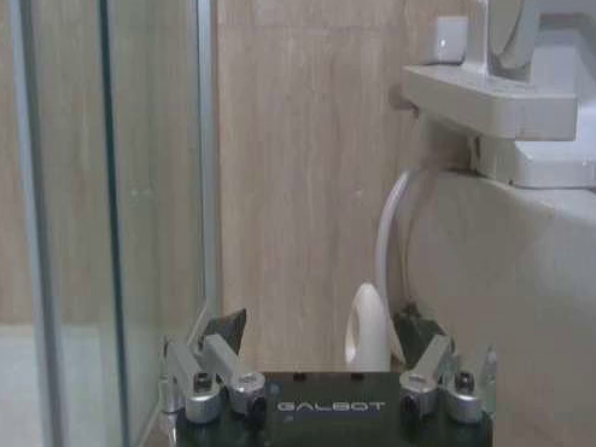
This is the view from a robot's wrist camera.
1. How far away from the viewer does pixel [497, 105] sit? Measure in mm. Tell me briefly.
About 286 millimeters from the camera.
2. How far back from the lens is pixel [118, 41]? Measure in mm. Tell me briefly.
About 414 millimeters.
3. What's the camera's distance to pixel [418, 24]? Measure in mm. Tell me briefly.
About 743 millimeters from the camera.
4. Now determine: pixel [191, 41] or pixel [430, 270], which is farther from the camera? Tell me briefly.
Pixel [191, 41] lies farther out.
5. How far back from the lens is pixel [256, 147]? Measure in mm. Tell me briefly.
About 746 millimeters.
